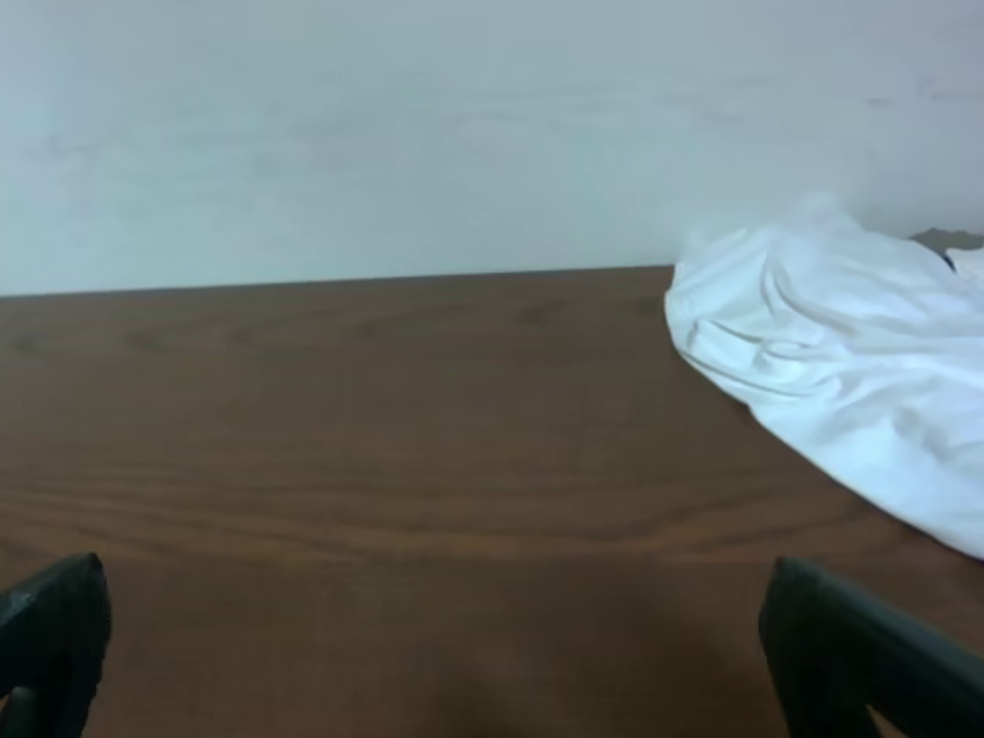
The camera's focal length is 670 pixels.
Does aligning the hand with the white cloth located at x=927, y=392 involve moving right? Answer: yes
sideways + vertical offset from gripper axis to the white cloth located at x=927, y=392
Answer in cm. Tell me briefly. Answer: It's 25.5 centimeters to the right and 8.3 centimeters down.
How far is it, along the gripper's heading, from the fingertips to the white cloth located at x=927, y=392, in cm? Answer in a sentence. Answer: Along the gripper's pointing direction, the white cloth located at x=927, y=392 lies ahead of the fingertips by 23.6 centimeters.
